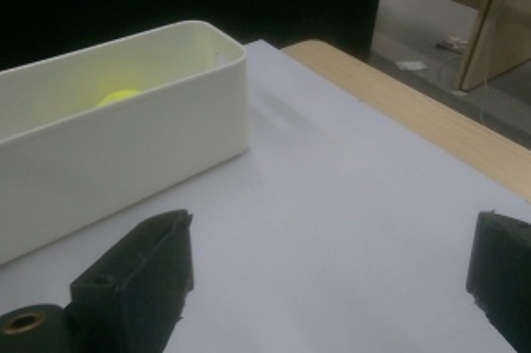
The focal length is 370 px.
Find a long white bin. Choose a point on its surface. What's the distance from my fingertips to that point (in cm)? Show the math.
Where the fingertips would meet: at (325, 227), depth ≈ 11.2 cm
Long white bin: at (47, 160), depth ≈ 23.9 cm
Forward = object depth - fingertip depth = 23.9 - 11.2 = 12.7 cm
Right of the fingertips ≈ -16.9 cm
Down from the fingertips ≈ -3.6 cm
Distance = sqrt(forward^2 + right^2 + down^2) = sqrt(12.7^2 + (-16.9)^2 + (-3.6)^2) = 21.4 cm
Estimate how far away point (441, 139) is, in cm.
40.9
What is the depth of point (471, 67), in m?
1.58
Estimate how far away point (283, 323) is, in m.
0.24
